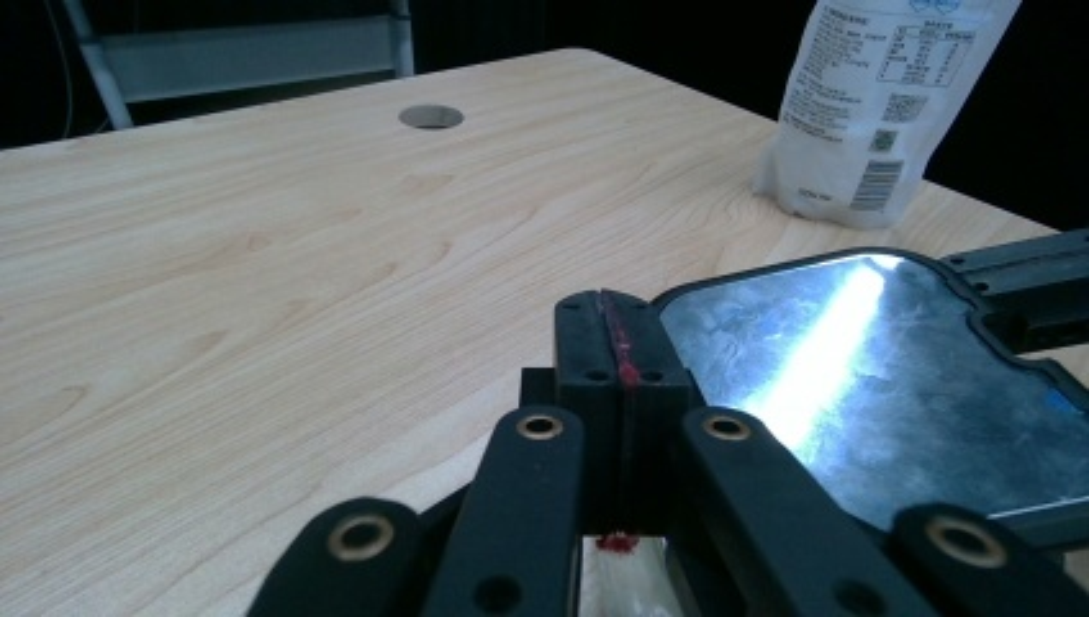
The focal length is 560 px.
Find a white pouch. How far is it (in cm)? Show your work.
Pixel: (895, 55)
Edge pixels: (800, 49), (946, 130)
Span in pixels = sqrt((946 - 800)^2 + (130 - 49)^2) = 167 px
Real span ≈ 9.5 cm
Depth = focal length * real span / span in pixels = 560 * 9.5 / 167 = 31.9 cm
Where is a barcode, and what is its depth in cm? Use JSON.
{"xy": [879, 181], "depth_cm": 33.2}
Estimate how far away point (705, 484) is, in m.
0.07
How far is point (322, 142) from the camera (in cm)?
38.2
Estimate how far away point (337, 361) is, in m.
0.23
